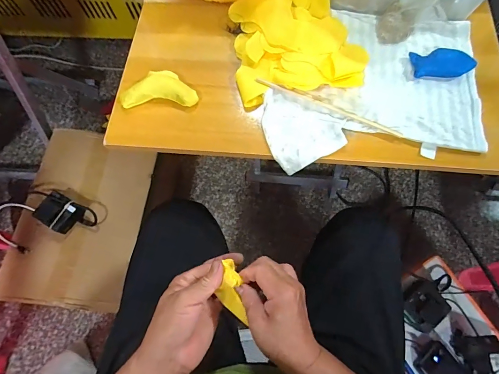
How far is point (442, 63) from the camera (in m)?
0.47
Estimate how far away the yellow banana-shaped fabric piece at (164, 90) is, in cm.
46.1
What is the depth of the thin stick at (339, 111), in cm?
45.5
